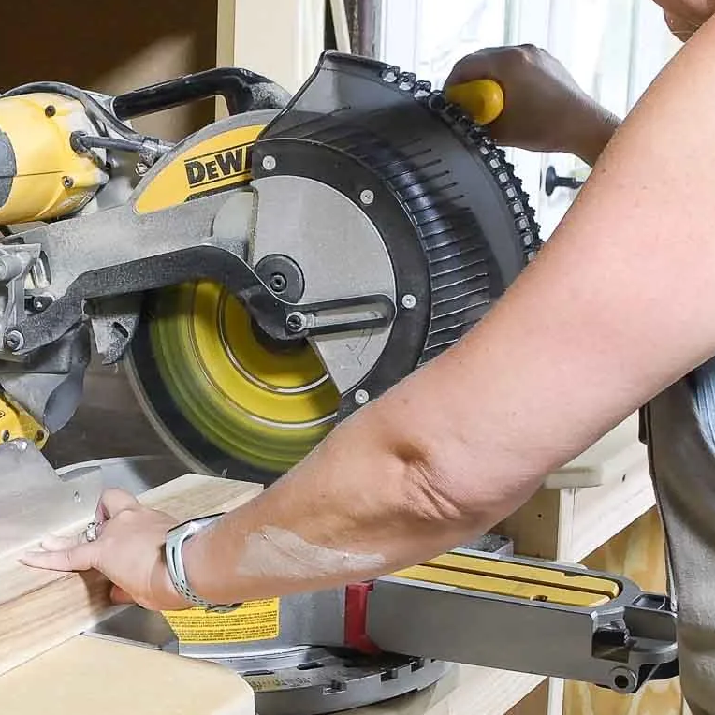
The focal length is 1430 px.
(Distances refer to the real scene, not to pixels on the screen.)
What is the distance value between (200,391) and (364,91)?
278mm

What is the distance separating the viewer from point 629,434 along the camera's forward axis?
60.4 inches

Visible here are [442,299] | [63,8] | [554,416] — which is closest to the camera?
[554,416]

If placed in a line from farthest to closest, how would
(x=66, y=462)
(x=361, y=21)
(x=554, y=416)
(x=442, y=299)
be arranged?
(x=361, y=21) > (x=66, y=462) > (x=442, y=299) > (x=554, y=416)

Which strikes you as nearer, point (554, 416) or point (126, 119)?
point (554, 416)

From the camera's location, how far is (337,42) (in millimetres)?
1852

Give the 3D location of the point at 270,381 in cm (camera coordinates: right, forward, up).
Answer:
(-7, 114, -2)

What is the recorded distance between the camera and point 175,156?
1101 mm

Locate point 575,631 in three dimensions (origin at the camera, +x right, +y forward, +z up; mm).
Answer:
(154, 1012, -194)

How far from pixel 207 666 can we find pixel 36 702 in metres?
0.11

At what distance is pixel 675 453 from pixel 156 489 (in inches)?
18.6

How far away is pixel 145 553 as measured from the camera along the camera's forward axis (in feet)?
3.21

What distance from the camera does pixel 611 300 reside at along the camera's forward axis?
74 cm

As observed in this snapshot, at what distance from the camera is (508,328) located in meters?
0.77

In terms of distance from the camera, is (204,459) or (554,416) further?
(204,459)

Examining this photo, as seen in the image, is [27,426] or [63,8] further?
[63,8]

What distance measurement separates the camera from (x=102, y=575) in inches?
39.7

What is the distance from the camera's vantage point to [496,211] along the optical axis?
1.06m

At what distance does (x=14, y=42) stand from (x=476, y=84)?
812 mm

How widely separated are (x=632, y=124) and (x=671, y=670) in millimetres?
462

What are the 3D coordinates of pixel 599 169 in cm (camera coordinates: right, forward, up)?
(13, 76, 10)

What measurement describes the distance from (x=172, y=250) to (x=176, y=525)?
0.71 feet

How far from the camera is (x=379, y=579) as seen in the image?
3.42ft
